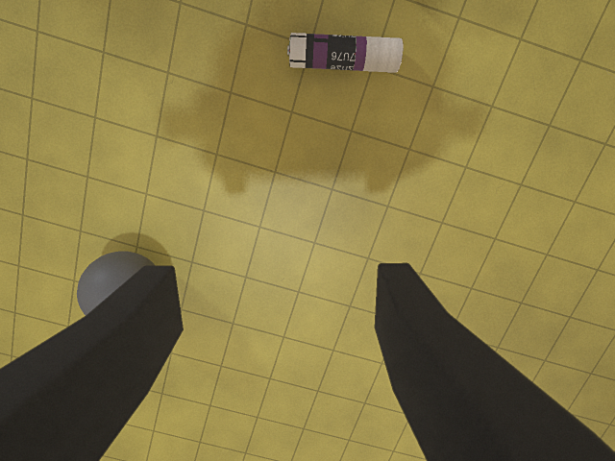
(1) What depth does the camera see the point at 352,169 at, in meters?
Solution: It's roughly 0.194 m from the lens.
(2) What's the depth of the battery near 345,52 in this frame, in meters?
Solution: The camera is 0.165 m from the battery near 345,52.
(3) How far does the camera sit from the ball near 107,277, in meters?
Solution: Looks like 0.176 m.
